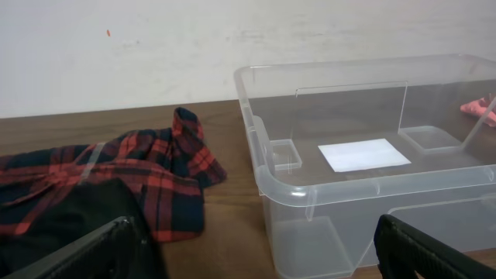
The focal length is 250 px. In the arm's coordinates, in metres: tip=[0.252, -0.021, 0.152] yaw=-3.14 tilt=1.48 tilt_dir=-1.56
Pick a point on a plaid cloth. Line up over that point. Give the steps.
Plaid cloth: pixel (160, 160)
Where the gripper would land: below the image
Gap right in the image: about -0.121 m
Gap up in the image: about 0.207 m
Image right, in the arm's axes = (cos(yaw), sin(yaw)) = (cos(-3.14), sin(-3.14)) = (-1.000, -0.002)
Image up, in the arm's axes = (-sin(yaw), cos(yaw)) = (0.002, -1.000)
Move = gap right * image right + gap up * image up = -0.121 * (-1.000, -0.002) + 0.207 * (0.002, -1.000) = (0.121, -0.207) m
Target = tip + move = (0.252, -0.021) + (0.121, -0.207) = (0.373, -0.228) m
Length of the move = sqrt(0.121^2 + (-0.207)^2) = 0.240 m
Lined up already (within 0.02 m)? 0.240 >= 0.02, so no
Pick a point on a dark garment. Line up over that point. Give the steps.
Dark garment: pixel (87, 209)
Where the gripper would land: below the image
Gap right in the image: about -0.161 m
Gap up in the image: about 0.108 m
Image right, in the arm's axes = (cos(yaw), sin(yaw)) = (cos(-3.14), sin(-3.14)) = (-1.000, -0.002)
Image up, in the arm's axes = (-sin(yaw), cos(yaw)) = (0.002, -1.000)
Move = gap right * image right + gap up * image up = -0.161 * (-1.000, -0.002) + 0.108 * (0.002, -1.000) = (0.161, -0.108) m
Target = tip + move = (0.252, -0.021) + (0.161, -0.108) = (0.413, -0.129) m
Length of the move = sqrt(0.161^2 + (-0.108)^2) = 0.194 m
Lined up already (within 0.02 m)? 0.194 >= 0.02, so no
